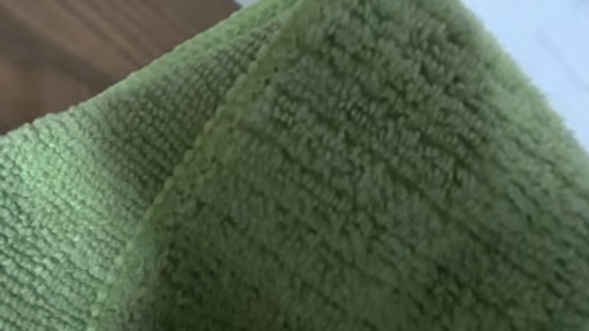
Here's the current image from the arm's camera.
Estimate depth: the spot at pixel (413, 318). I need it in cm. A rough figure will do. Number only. 9
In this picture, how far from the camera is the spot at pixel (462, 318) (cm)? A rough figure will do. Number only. 9
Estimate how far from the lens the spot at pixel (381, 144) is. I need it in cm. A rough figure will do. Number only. 9
